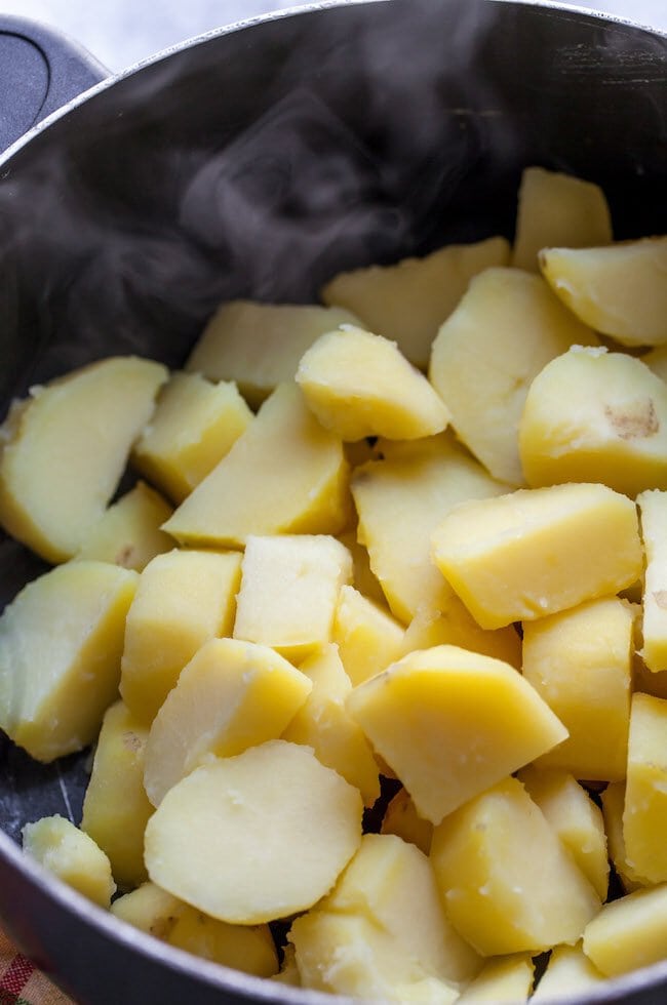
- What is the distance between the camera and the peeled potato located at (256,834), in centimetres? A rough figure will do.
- 33 cm
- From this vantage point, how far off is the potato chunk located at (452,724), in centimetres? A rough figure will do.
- 33 cm
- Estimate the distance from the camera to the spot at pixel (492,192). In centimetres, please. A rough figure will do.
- 43 cm
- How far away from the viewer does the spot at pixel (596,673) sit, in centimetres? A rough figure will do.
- 34 cm
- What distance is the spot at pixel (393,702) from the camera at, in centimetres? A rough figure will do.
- 33 cm
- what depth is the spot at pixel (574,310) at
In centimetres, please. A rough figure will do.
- 40 cm
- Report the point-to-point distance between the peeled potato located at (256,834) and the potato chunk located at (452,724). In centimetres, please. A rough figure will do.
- 4 cm
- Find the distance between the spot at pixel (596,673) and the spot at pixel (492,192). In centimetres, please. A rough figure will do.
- 15 cm
